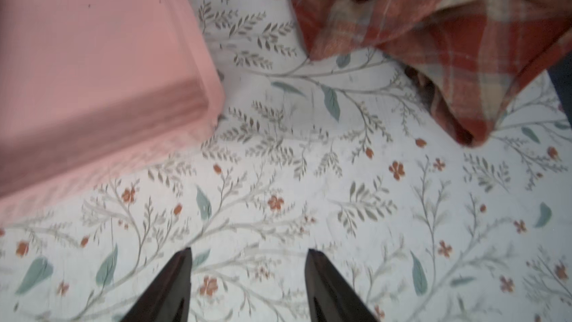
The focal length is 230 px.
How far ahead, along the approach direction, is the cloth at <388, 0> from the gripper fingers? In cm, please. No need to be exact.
18cm.

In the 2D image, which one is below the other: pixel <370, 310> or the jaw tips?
Pixel <370, 310>.

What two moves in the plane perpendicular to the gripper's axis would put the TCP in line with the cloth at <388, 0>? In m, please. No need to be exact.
Right by 0.13m / up by 0.10m.

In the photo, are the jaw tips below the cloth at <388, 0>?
Yes.

